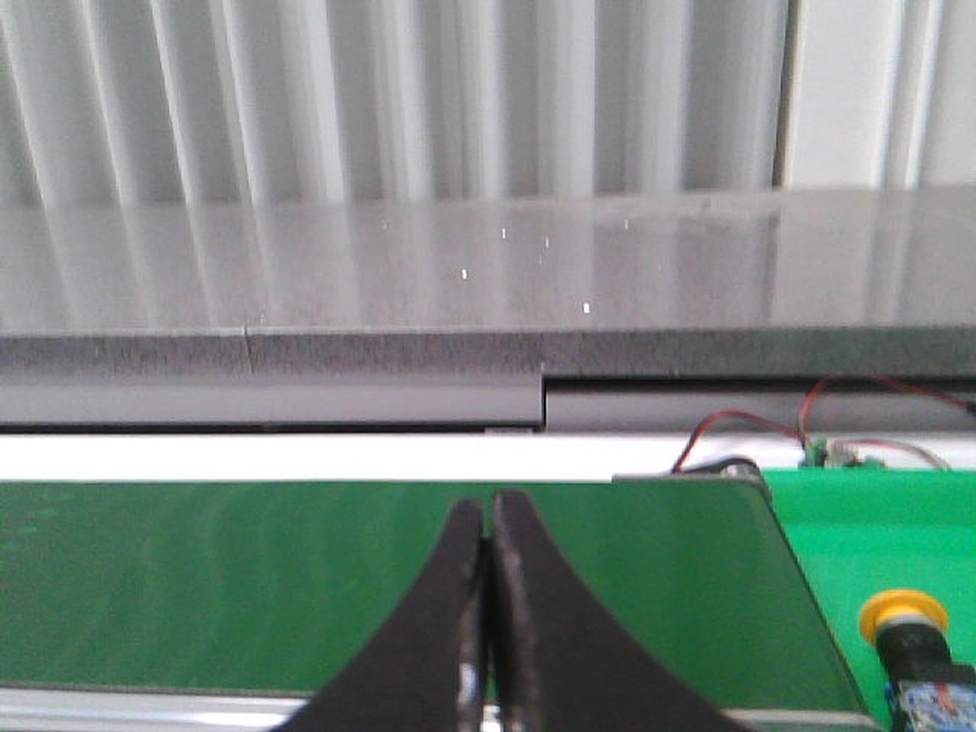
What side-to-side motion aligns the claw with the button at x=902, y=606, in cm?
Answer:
Probably 19.1 centimeters right.
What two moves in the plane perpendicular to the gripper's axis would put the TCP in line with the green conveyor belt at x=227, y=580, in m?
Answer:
Move 0.117 meters left and 0.142 meters down.
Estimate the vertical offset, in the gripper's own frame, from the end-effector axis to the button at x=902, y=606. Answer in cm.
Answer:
You'd move 16.6 centimeters down.
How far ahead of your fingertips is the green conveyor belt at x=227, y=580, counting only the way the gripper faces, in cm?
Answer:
17.8 centimeters along the approach axis.
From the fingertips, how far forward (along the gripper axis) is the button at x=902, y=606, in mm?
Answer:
Approximately 193 millimeters.
